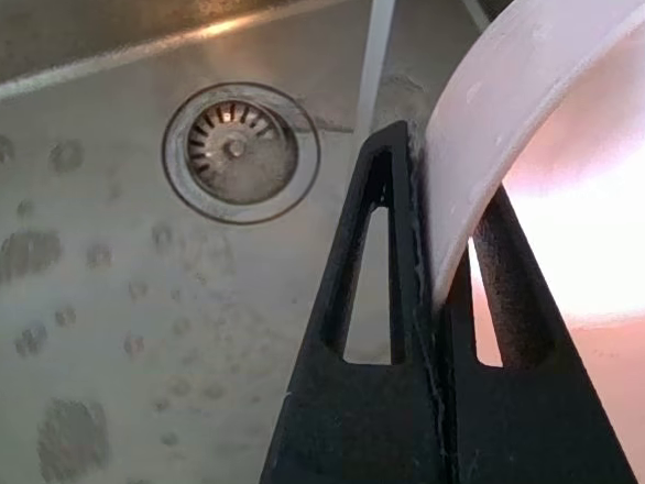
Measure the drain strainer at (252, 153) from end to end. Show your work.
Real size ≈ 11.3 cm
Edges: (163, 153), (318, 153)
Apparent size = 318 − 163 = 155 px
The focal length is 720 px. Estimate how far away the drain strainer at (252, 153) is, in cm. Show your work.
Distance from the camera = focal length × real size ÷ apparent size = 720 × 11.3 ÷ 155 = 52.5 cm
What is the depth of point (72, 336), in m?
0.471
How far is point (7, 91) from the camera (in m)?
0.516
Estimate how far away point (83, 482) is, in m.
0.440
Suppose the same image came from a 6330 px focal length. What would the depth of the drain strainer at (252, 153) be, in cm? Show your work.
Distance from the camera = focal length × real size ÷ apparent size = 6330 × 11.3 ÷ 155 = 461.5 cm
